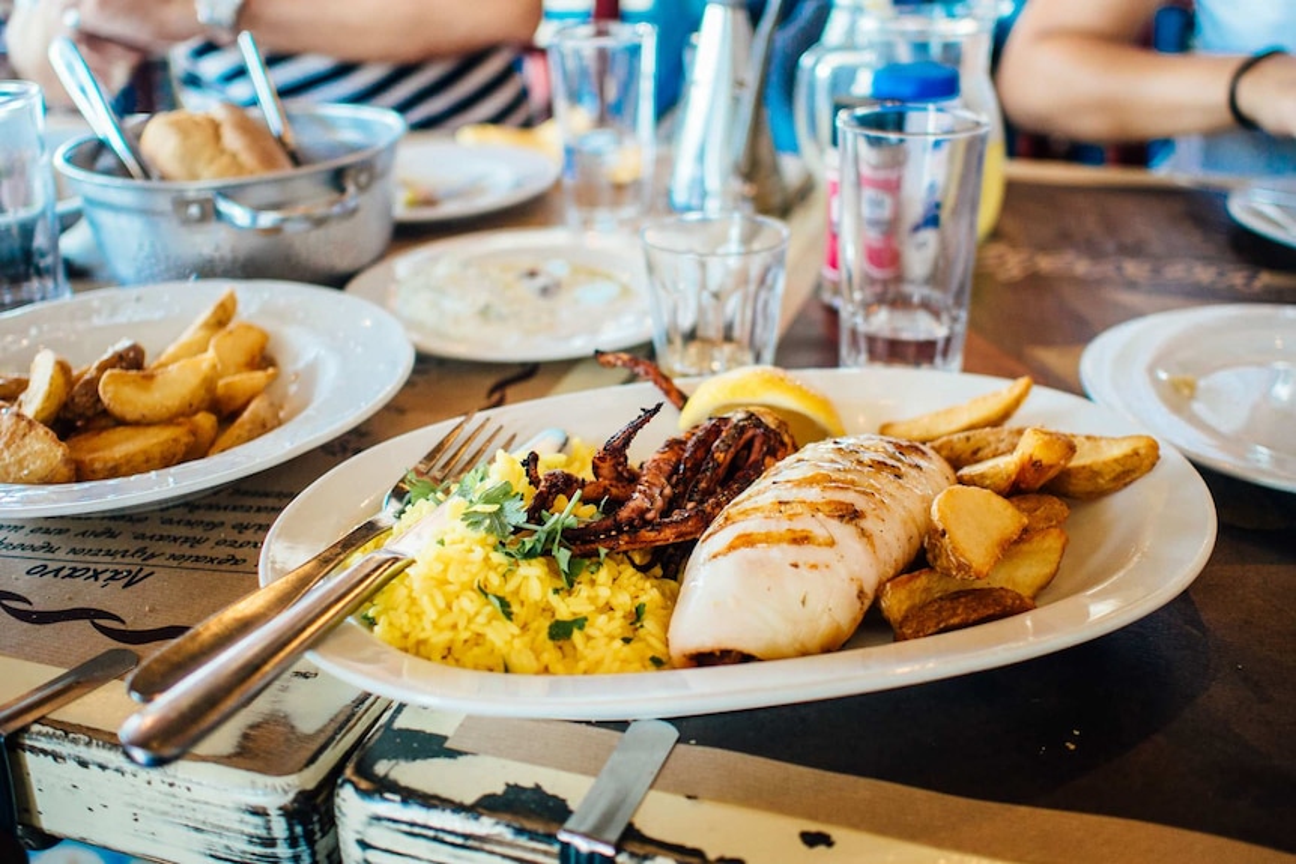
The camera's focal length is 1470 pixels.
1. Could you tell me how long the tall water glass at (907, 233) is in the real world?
129 mm
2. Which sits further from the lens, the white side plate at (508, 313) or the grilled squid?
the white side plate
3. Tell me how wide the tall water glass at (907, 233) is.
67 mm
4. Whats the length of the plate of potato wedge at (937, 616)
341 mm
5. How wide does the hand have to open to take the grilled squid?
60 mm
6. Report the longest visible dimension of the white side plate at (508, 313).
167 mm
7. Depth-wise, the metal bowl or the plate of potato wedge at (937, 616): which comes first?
the plate of potato wedge
